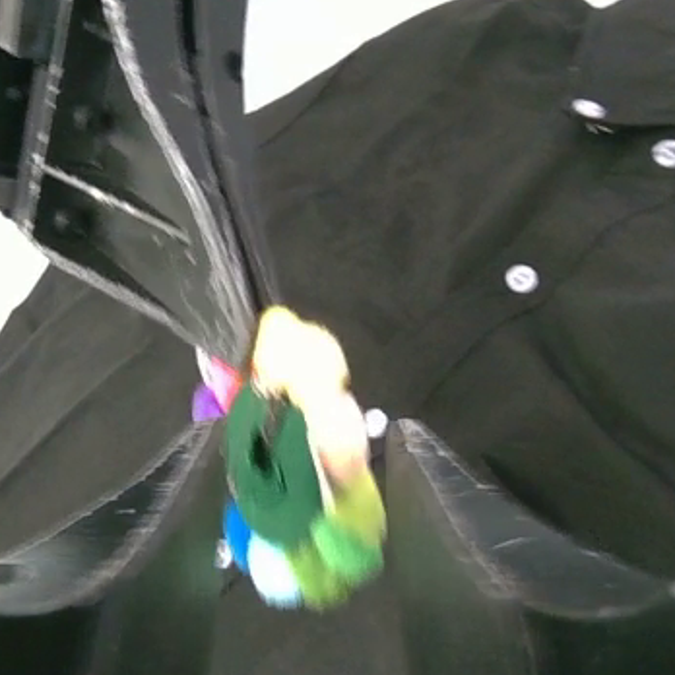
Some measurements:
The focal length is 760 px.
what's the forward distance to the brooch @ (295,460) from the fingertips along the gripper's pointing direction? ~0.6 cm.
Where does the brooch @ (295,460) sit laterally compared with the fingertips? 0.3 cm left.
